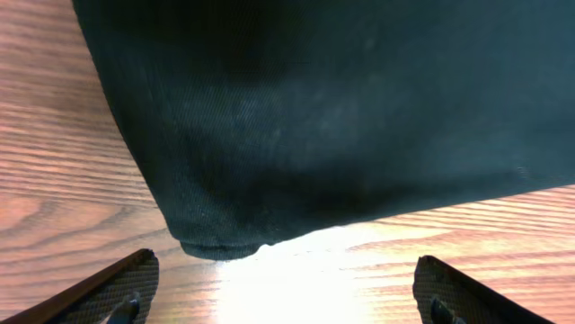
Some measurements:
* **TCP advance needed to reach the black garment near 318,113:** 29 mm.
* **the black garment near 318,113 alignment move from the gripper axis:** Right by 11 mm and up by 42 mm.
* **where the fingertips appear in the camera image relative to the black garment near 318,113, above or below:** Below.
